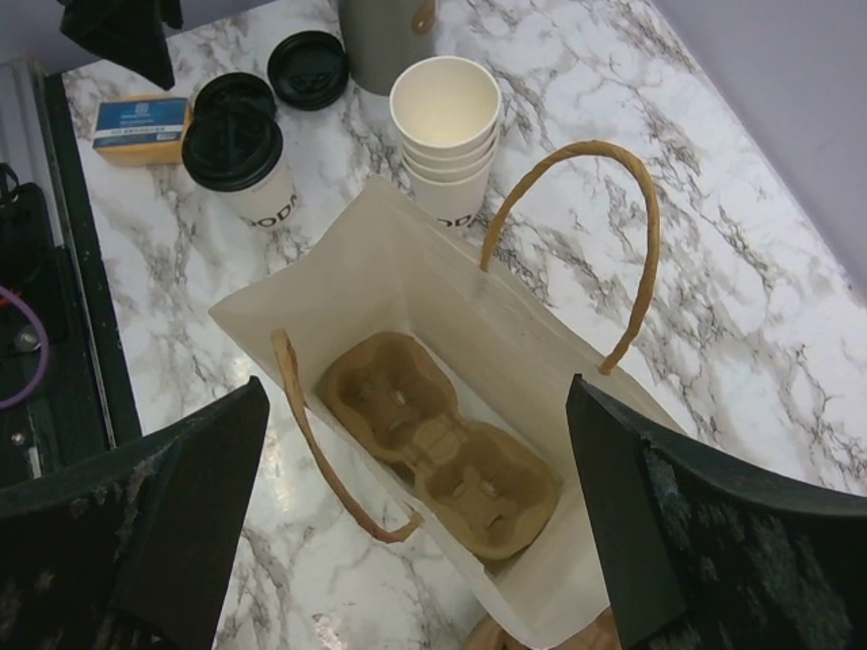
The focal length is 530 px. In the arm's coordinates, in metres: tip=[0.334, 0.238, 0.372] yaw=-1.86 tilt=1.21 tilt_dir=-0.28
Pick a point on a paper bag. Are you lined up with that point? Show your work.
Paper bag: pixel (386, 270)
Spot straight below the gripper: (435, 475)
Error right in the image ≈ -0.030 m
Error up in the image ≈ 0.129 m
Image right, in the arm's axes = (cos(yaw), sin(yaw)) = (cos(-1.86), sin(-1.86)) = (-0.285, -0.958)
Image up, in the arm's axes = (-sin(yaw), cos(yaw)) = (0.958, -0.285)
Move = error right × image right + error up × image up = -0.030 × (-0.285, -0.958) + 0.129 × (0.958, -0.285) = (0.132, -0.008) m
New position = tip + move = (0.334, 0.238) + (0.132, -0.008) = (0.466, 0.230) m
Length of the move = √(0.132² + (-0.008)²) = 0.132 m
Lined up (within 0.02 m)? 0.132 ≥ 0.02, so no
